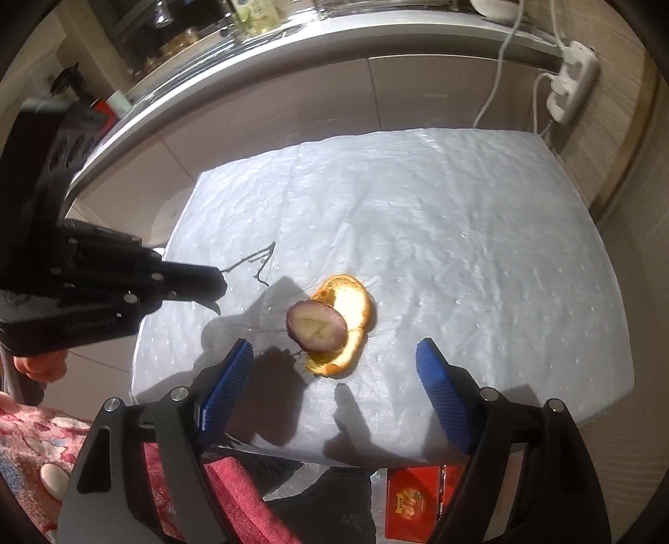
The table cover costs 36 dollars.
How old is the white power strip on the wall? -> Can't tell from the photo.
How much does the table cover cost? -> The table cover costs 36 dollars.
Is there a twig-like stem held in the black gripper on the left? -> Yes, there is.
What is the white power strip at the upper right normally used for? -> Plugging in electrical devices.
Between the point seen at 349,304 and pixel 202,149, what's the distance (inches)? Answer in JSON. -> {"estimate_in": 18.9}
